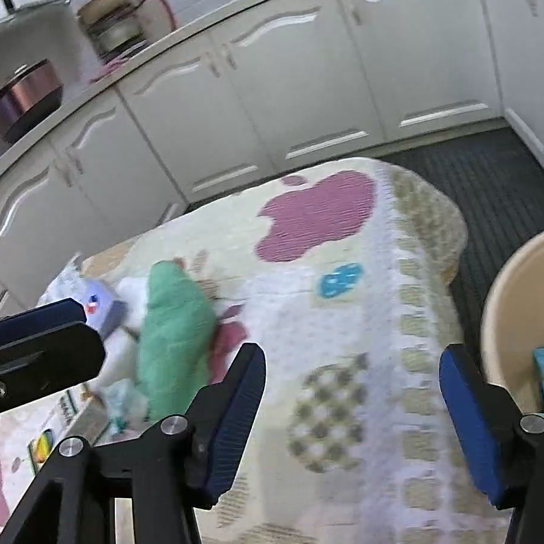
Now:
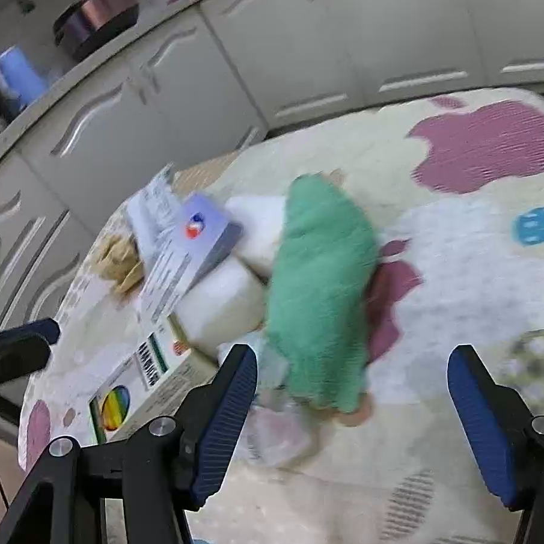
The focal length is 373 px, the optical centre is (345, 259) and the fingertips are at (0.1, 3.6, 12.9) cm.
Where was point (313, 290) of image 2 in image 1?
[162, 348]
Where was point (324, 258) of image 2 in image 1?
[169, 324]
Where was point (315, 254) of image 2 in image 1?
[164, 321]
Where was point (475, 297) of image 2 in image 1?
[283, 344]
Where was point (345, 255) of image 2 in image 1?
[181, 321]
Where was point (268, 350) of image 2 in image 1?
[135, 392]
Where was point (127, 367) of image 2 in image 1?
[52, 415]
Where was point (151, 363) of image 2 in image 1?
[67, 409]
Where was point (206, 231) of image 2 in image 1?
[100, 308]
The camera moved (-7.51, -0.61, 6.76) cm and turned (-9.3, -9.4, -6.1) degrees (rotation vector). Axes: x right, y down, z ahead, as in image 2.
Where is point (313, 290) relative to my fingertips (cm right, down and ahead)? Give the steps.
Same point in image 1: (162, 348)
Lens distortion: too large to triangulate
Estimated depth ≈ 18.8 cm
Right of the camera = (x − centre x) × depth ÷ focal length = (313 − 345) × 18.8 ÷ 373 = -1.6 cm
Down from the camera = (y − centre y) × depth ÷ focal length = (290 − 259) × 18.8 ÷ 373 = 1.6 cm
Offset = (right, down, depth) − fingertips = (-1.6, 1.6, 18.8) − (0.1, 3.6, 12.9) = (-1.7, -2.0, 5.9) cm
Is that point where the fingertips would close? no
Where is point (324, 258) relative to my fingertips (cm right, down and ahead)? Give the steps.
Same point in image 1: (169, 324)
Lens distortion: too large to triangulate
Estimated depth ≈ 19.4 cm
Right of the camera = (x − centre x) × depth ÷ focal length = (324 − 345) × 19.4 ÷ 373 = -1.1 cm
Down from the camera = (y − centre y) × depth ÷ focal length = (258 − 259) × 19.4 ÷ 373 = -0.1 cm
Offset = (right, down, depth) − fingertips = (-1.1, -0.1, 19.4) − (0.1, 3.6, 12.9) = (-1.2, -3.7, 6.5) cm
Is that point where the fingertips would close? no
